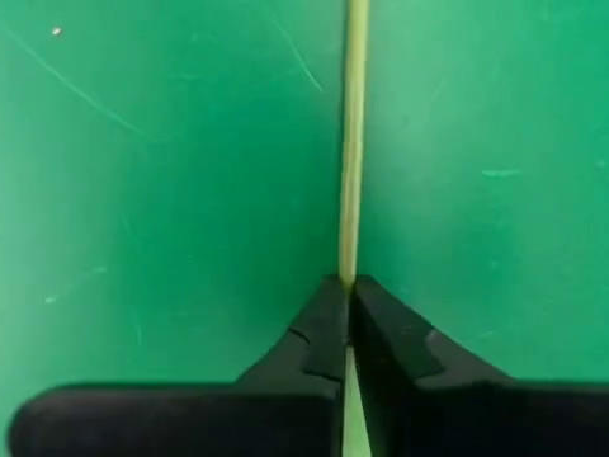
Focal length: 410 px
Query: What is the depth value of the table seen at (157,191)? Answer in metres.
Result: ~0.101 m
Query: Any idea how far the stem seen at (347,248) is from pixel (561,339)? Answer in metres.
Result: ~0.067 m
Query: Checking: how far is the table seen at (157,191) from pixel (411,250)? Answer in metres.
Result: ~0.065 m
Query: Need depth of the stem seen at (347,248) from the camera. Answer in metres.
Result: ~0.101 m
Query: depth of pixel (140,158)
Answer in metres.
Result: ~0.099 m
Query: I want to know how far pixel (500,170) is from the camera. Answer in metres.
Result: ~0.103 m
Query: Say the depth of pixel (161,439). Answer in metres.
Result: ~0.035 m
